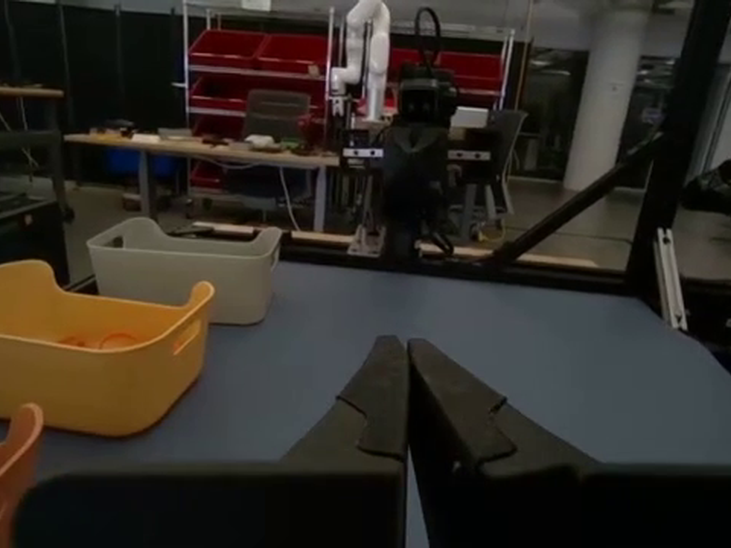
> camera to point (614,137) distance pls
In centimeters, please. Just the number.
454.0
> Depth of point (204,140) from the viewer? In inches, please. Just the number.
125.0
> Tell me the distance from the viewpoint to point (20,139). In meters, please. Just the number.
3.323
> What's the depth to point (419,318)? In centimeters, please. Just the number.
60.1
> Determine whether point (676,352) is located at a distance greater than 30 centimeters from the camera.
yep
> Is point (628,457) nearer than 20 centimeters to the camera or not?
nope
